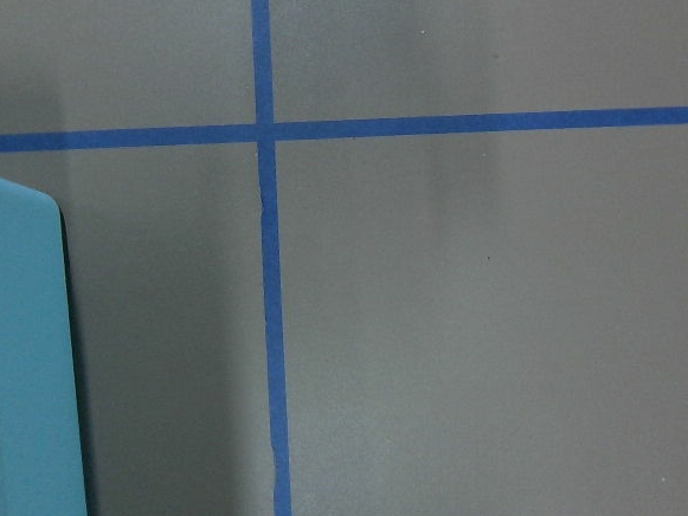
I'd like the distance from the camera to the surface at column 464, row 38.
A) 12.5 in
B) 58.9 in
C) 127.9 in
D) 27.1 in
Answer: A
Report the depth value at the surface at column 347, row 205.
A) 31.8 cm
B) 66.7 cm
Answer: A
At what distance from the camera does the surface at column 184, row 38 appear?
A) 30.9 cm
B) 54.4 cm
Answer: A
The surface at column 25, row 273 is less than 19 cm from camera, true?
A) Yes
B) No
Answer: B
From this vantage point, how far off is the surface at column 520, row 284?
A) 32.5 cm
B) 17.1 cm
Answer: A
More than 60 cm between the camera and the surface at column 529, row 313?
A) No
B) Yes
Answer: A
